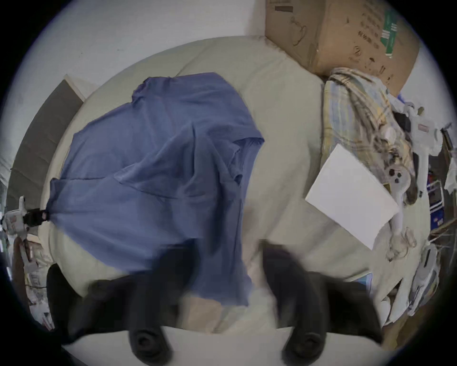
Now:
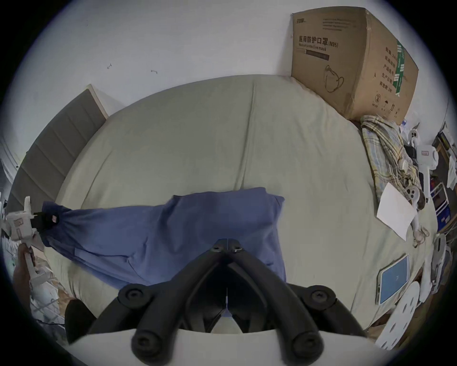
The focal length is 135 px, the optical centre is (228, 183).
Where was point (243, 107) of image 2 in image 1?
[177, 70]
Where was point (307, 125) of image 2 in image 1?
[235, 76]
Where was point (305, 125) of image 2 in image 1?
[233, 76]
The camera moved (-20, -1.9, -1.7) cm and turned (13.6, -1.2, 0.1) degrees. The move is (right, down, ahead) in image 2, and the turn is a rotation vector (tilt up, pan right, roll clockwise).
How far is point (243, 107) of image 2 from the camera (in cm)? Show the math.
In image 1: (177, 70)
Lens distortion: too large to triangulate
Estimated depth ~ 39.6 cm
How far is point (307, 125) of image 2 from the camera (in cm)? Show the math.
In image 1: (235, 76)
Lens distortion: too large to triangulate
Estimated depth ~ 31.9 cm
